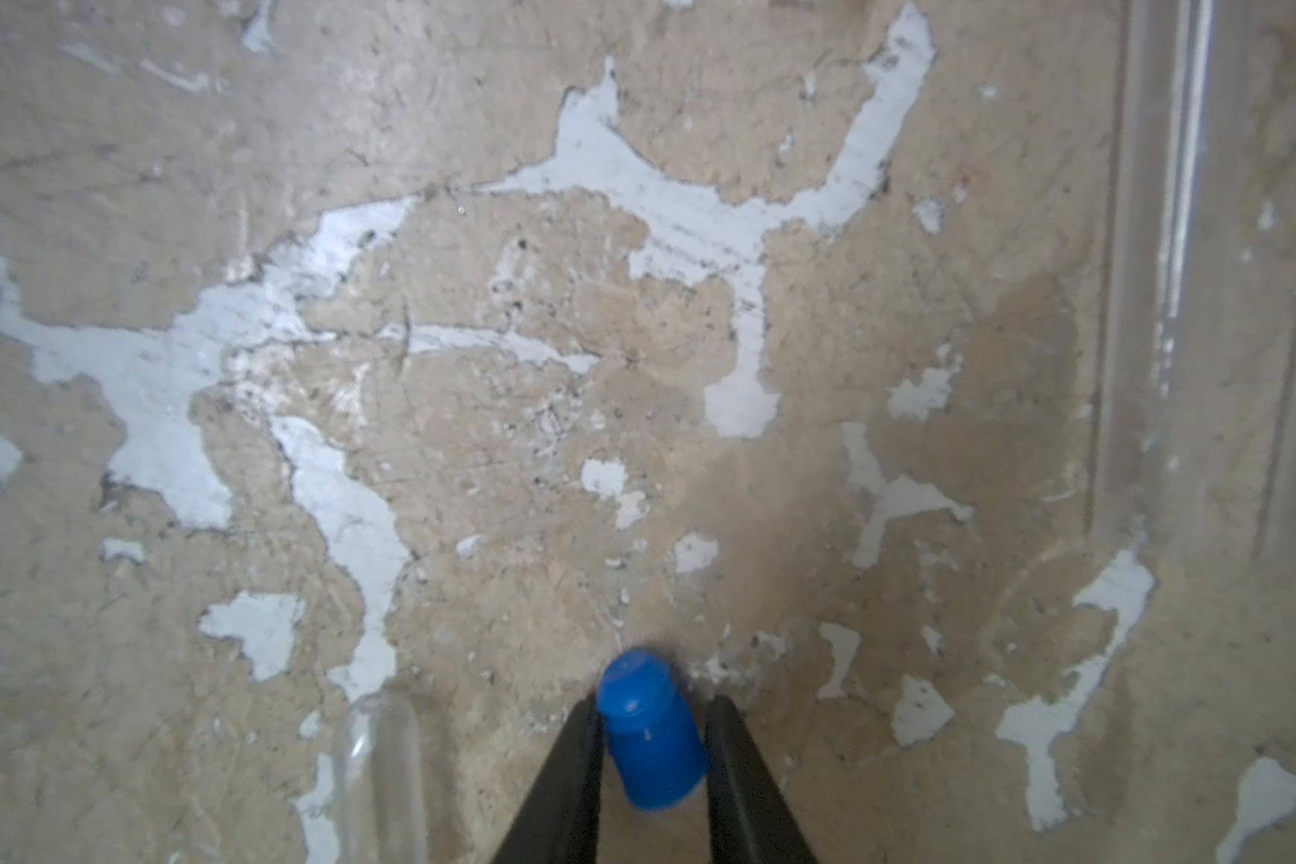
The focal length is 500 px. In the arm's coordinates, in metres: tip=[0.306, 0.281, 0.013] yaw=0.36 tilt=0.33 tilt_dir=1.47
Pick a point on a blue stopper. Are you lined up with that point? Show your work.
Blue stopper: pixel (657, 750)
Where the gripper would land: (654, 728)
Offset right in the image: about -0.001 m
Offset up in the image: about 0.004 m
Image right, in the arm's axes = (cos(yaw), sin(yaw)) = (cos(0.36), sin(0.36)) = (0.936, 0.352)
Image up, in the arm's axes = (-sin(yaw), cos(yaw)) = (-0.352, 0.936)
Move = offset right * image right + offset up * image up = -0.001 * (0.936, 0.352) + 0.004 * (-0.352, 0.936) = (-0.002, 0.003) m
Target = tip + move = (0.306, 0.281) + (-0.002, 0.003) = (0.304, 0.284) m
Length of the move = sqrt((-0.002)^2 + 0.003^2) = 0.004 m
Lined up (within 0.02 m)? 0.004 < 0.02, so yes
